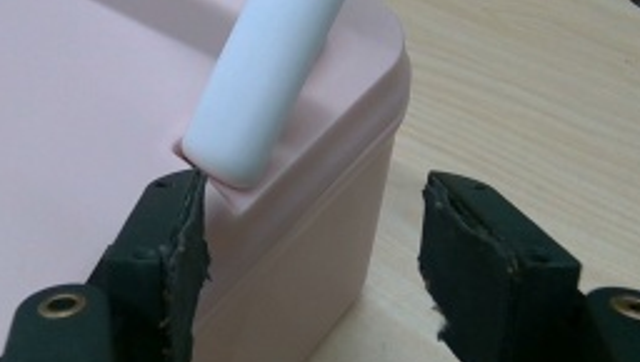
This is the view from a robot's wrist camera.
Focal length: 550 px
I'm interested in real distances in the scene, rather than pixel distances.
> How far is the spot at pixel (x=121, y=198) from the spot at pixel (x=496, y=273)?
7.2 centimeters.
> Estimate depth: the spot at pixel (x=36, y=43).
15.2 centimeters.
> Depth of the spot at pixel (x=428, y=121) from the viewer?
33.3 centimeters.
